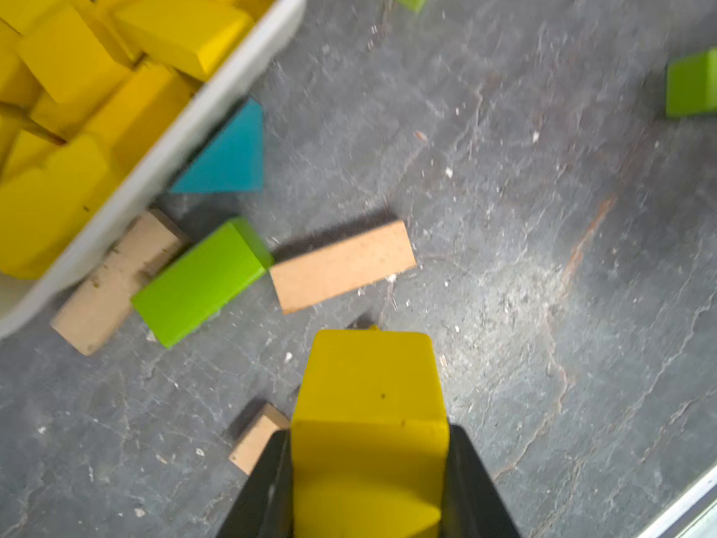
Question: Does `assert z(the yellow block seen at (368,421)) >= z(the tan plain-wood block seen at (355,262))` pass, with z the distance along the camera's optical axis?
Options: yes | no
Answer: no

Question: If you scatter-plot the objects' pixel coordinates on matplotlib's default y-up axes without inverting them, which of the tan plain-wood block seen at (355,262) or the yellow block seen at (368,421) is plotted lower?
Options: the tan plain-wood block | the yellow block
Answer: the tan plain-wood block

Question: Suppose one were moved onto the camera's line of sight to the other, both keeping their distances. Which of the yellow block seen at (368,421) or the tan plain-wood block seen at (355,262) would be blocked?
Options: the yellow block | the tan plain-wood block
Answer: the tan plain-wood block

